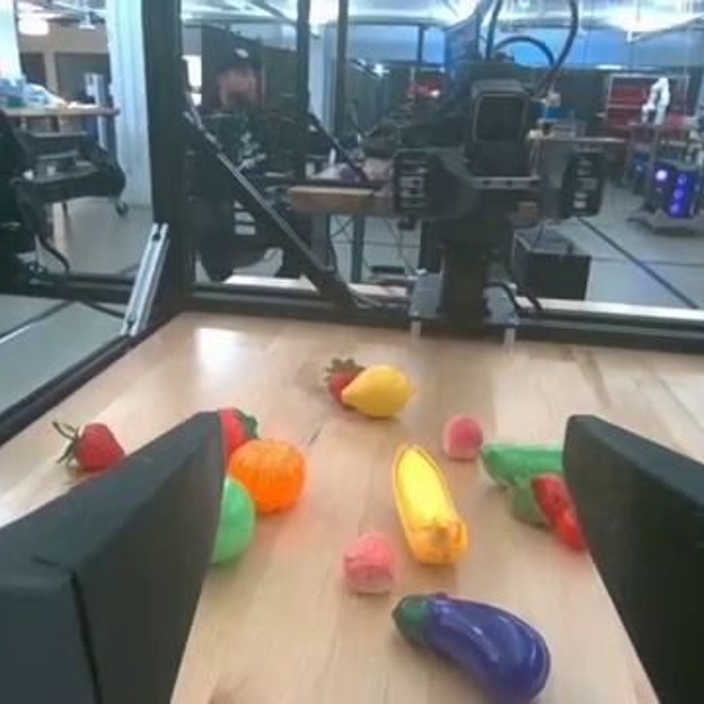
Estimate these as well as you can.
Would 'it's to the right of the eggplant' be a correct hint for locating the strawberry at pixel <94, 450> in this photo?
no
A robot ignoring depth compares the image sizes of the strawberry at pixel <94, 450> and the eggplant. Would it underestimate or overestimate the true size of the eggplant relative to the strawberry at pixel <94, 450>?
overestimate
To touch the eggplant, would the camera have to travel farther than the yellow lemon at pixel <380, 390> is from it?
no
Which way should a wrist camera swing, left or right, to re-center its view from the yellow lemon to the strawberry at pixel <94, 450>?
left
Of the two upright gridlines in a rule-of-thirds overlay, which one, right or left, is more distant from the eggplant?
left
